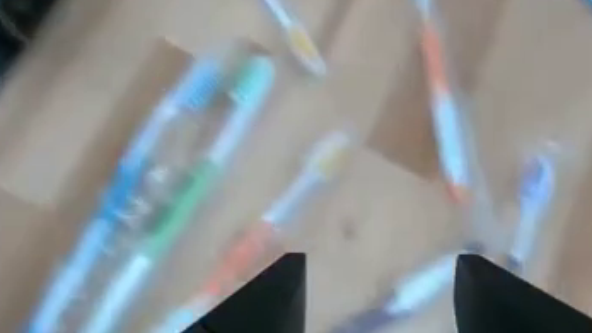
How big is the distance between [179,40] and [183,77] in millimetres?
24

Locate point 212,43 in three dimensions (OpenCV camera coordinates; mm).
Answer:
(-47, -70, 322)

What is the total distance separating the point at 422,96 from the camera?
335 mm

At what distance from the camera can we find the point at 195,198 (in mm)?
295

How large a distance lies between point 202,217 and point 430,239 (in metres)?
0.128

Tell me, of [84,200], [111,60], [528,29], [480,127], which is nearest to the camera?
[84,200]

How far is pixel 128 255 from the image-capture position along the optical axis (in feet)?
0.916

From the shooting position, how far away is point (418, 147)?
0.326 metres

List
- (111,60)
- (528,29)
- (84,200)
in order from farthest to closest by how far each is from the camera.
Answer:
(528,29), (111,60), (84,200)

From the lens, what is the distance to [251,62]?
1.038ft

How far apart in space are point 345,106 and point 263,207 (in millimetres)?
77

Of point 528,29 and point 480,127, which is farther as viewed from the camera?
point 528,29

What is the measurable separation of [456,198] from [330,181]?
0.076 meters

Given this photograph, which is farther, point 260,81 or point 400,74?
point 400,74

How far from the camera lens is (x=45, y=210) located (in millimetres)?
284

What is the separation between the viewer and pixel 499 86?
0.346 metres

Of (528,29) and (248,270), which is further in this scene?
(528,29)

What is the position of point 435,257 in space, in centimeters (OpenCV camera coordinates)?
(8.0, 5.2, 31.0)

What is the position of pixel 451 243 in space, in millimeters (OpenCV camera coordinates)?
(90, 44, 314)

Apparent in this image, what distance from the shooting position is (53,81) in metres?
0.302

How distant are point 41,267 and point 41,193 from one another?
0.121 feet

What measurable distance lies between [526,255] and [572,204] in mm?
48

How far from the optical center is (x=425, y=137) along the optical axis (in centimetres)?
32.8
